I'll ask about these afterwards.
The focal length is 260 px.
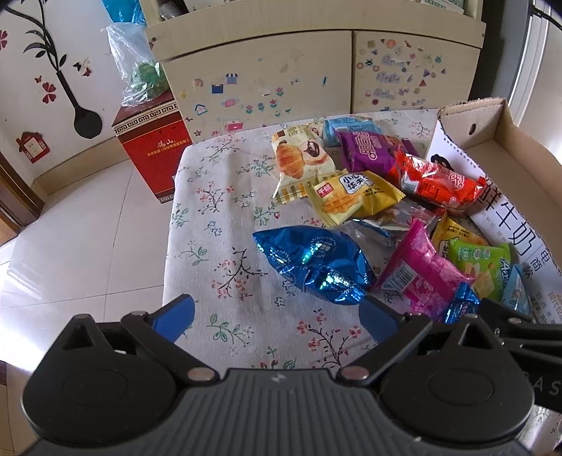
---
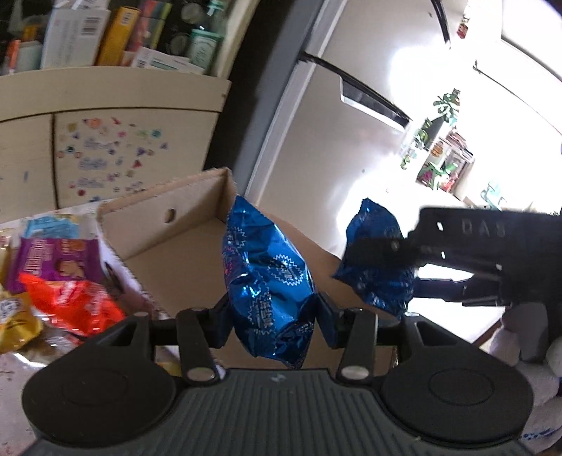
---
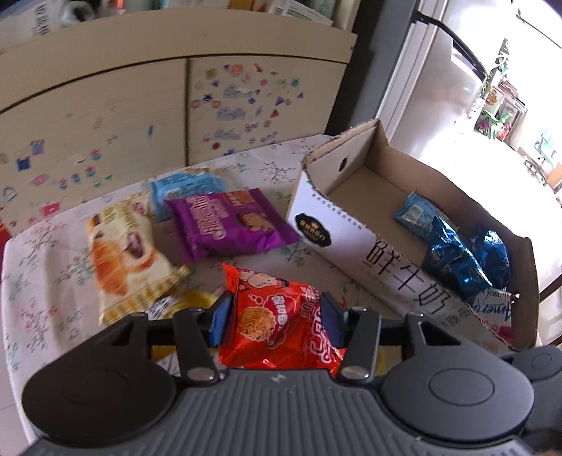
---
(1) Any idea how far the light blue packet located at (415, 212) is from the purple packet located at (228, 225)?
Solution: Looks like 230 mm.
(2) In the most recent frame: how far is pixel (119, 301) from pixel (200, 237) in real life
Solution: ~85 mm
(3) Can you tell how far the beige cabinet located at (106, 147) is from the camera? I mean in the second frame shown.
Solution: I'd say 301 mm.
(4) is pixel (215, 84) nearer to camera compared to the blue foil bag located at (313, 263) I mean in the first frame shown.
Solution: No
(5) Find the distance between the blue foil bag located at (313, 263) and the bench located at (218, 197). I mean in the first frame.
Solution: Close to 176 mm.
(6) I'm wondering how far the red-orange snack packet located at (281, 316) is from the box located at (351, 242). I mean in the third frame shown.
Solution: Approximately 122 mm.
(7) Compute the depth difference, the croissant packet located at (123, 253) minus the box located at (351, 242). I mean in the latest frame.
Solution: Around -49 mm, I think.
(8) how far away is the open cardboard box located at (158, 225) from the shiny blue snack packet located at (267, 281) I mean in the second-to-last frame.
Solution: I'd say 209 mm.
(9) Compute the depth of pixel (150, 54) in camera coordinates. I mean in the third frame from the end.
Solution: Roughly 444 mm.
